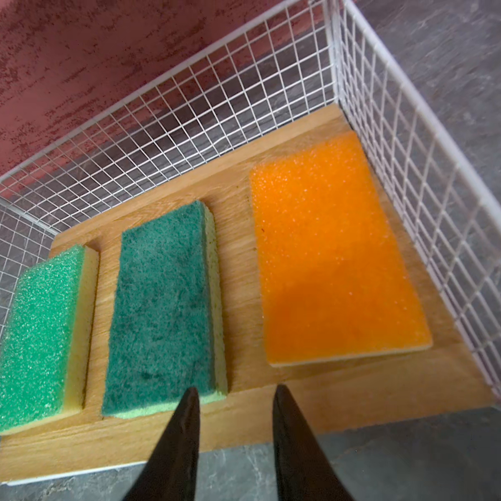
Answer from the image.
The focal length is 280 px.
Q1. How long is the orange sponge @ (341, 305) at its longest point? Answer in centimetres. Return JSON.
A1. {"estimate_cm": 11.2}

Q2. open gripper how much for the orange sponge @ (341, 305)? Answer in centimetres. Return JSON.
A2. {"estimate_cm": 6.6}

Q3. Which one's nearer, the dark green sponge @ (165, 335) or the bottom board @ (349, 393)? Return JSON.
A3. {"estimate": "bottom board"}

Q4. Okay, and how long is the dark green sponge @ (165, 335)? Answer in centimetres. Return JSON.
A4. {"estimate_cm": 11.4}

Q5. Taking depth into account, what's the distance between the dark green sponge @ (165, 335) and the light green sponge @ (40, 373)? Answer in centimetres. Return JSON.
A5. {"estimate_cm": 10.1}

